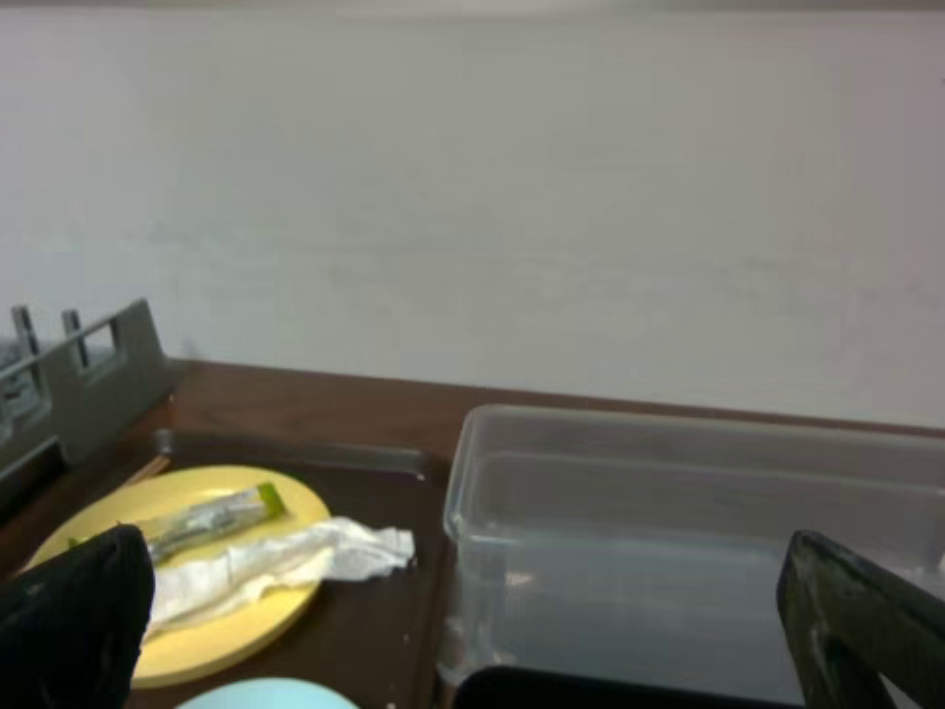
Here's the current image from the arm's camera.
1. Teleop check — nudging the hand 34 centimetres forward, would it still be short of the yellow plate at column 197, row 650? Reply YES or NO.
NO
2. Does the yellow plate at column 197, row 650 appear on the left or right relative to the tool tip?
left
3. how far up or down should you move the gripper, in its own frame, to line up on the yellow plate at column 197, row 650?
down by 22.9 centimetres
